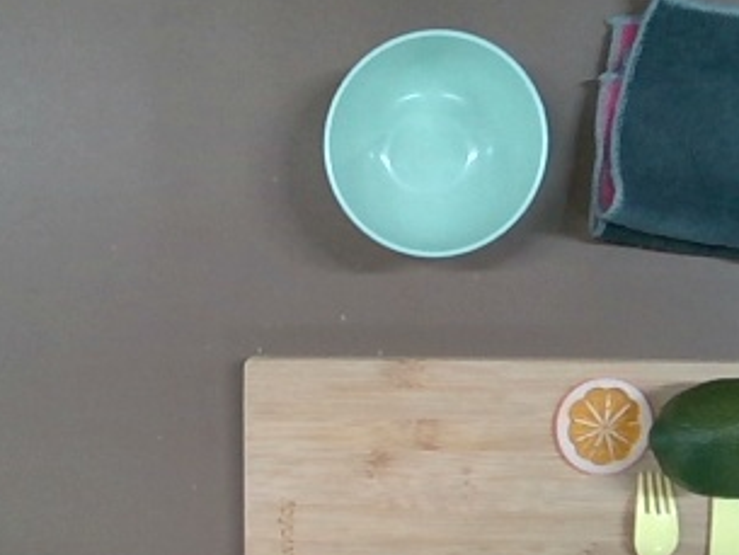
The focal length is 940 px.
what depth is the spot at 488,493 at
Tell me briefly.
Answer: Depth: 22.2 in.
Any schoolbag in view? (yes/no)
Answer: no
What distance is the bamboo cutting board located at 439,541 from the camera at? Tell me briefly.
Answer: Somewhere near 22.2 in.
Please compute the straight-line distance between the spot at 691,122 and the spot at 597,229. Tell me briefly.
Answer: roughly 3.1 in
